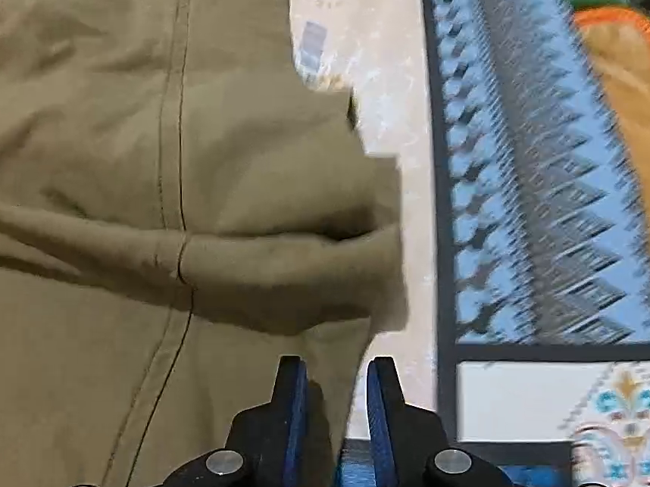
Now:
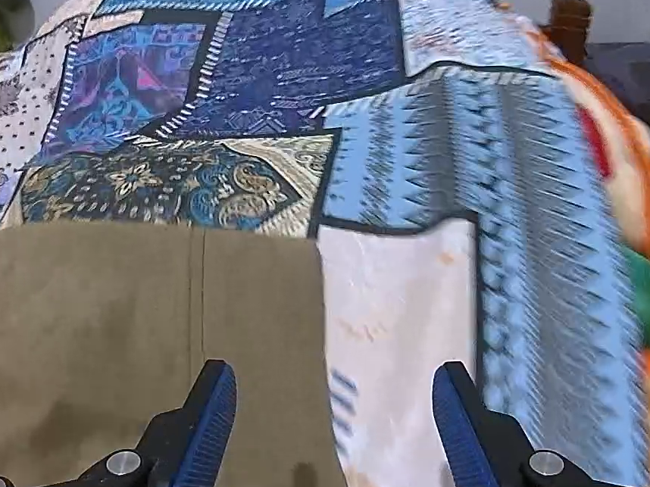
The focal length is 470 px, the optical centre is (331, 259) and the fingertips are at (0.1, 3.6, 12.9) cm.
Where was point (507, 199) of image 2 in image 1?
out of view
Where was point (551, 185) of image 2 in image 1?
out of view
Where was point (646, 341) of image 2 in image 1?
[574, 4]
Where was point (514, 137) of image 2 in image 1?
out of view
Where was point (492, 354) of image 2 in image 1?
[438, 6]
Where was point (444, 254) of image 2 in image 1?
out of view
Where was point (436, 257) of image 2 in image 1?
out of view
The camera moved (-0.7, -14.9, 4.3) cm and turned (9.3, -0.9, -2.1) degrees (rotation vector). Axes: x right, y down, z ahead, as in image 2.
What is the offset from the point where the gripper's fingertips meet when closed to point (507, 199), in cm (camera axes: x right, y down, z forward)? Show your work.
In image 1: out of view, so can't triangulate
Depth ≈ 25.3 cm
Right of the camera ≈ 10.0 cm
Down from the camera ≈ -3.4 cm
From the fingertips = (right, down, depth) - fingertips = (10.0, -3.4, 25.3) - (0.1, 3.6, 12.9) = (9.9, -7.0, 12.4) cm
Between the fingers? no
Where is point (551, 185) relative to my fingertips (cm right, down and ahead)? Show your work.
In image 1: out of view, so can't triangulate
Depth ≈ 25.3 cm
Right of the camera ≈ 13.0 cm
Down from the camera ≈ -4.3 cm
From the fingertips = (right, down, depth) - fingertips = (13.0, -4.3, 25.3) - (0.1, 3.6, 12.9) = (12.9, -7.9, 12.4) cm
Between the fingers? no
